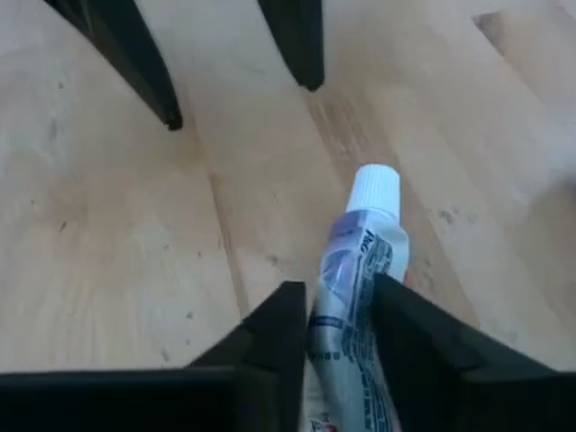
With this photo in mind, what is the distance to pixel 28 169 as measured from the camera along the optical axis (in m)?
0.158

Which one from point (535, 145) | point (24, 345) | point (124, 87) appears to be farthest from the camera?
point (124, 87)

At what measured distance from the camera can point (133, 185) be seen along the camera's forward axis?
0.150 meters

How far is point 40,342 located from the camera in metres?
0.123

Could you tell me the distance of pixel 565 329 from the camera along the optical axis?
0.113m

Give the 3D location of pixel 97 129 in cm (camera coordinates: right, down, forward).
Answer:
(-8.0, -3.7, 16.6)

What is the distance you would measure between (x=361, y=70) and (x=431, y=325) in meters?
0.133

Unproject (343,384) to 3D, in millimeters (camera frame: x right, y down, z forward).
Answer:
(13, 38, 87)

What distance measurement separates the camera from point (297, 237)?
13.4cm

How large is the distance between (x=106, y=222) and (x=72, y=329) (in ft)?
0.127

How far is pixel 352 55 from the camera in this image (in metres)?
0.178

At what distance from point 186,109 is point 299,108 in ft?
0.159

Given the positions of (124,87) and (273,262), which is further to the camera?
(124,87)

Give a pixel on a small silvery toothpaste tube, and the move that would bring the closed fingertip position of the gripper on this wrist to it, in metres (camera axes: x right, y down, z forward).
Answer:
(357, 259), offset (0.004, -0.009, -0.008)

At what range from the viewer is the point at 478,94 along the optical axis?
16.1cm

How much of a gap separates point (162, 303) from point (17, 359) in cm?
4.6

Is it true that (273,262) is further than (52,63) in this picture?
No

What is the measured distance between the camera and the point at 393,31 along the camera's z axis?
18.5 centimetres
